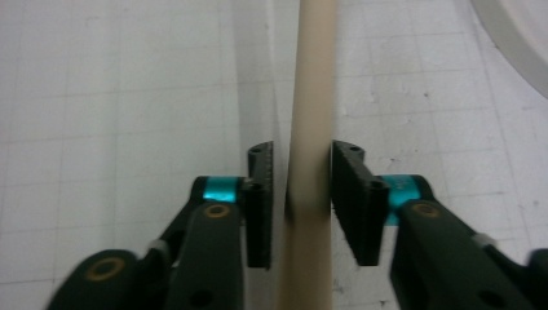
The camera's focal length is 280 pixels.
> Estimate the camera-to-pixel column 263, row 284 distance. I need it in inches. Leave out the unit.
4.0
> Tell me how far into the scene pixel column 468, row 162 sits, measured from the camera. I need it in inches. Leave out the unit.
4.9
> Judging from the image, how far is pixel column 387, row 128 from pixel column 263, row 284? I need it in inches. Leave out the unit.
3.3
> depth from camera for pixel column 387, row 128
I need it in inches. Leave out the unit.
4.9
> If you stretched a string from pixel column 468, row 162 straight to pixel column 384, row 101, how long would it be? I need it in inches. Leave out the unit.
1.8
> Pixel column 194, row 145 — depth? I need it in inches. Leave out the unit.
4.8
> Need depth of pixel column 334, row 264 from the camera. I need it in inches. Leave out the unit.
4.5
